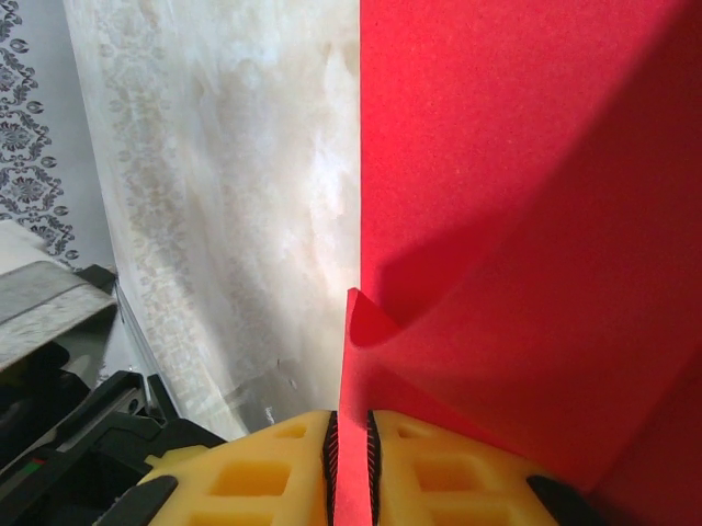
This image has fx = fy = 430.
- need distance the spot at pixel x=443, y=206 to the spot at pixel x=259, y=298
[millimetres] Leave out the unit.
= 97
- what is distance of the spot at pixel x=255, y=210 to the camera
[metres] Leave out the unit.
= 0.137
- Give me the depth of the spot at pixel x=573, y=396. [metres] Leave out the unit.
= 0.057
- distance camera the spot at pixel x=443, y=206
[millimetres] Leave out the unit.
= 69
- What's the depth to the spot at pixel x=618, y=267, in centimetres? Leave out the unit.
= 4.9
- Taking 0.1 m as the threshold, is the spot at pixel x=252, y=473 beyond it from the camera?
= no
